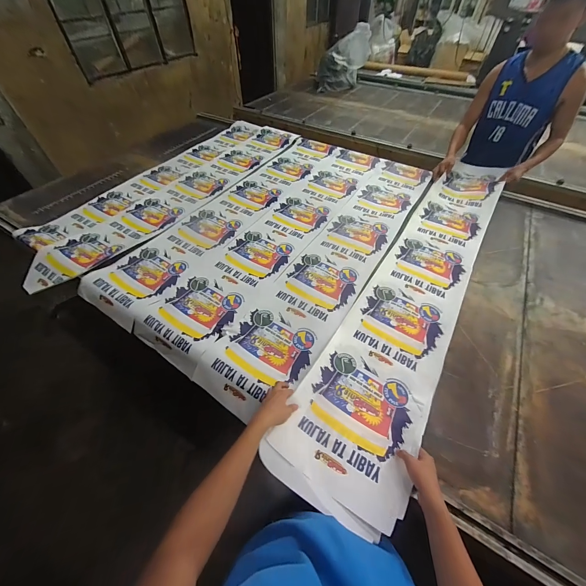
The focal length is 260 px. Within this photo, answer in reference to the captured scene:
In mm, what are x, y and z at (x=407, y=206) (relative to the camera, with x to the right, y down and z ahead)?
(626, -477, 1421)

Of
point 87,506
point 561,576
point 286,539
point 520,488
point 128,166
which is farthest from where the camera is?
point 128,166

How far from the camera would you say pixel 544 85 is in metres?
1.361

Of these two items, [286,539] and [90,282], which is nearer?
[286,539]

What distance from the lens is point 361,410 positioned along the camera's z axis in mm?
734

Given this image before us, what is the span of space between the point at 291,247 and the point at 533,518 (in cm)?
109.9

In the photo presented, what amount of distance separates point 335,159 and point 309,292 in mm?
1175

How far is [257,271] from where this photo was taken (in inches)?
43.02

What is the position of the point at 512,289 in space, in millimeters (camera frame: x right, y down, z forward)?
(920, -16, 1085)

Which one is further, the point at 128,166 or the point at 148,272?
the point at 128,166

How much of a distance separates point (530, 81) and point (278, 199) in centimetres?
148.5

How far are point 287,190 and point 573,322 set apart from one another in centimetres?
138.5

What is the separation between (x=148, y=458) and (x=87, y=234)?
130.1 centimetres

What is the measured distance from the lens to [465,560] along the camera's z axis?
43.6cm

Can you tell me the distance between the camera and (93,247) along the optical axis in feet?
3.811

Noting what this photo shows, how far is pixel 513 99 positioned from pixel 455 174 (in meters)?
0.453

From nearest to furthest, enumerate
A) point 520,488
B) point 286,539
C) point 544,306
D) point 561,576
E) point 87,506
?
point 286,539 → point 561,576 → point 520,488 → point 544,306 → point 87,506

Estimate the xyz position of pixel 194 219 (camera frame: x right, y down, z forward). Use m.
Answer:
(-0.504, -0.376, 1.322)

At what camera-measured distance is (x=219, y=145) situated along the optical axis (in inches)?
73.34

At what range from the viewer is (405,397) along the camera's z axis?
30.32 inches

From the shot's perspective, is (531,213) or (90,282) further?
(531,213)

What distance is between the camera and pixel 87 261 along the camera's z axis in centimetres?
109.2

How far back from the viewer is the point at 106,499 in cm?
136.4
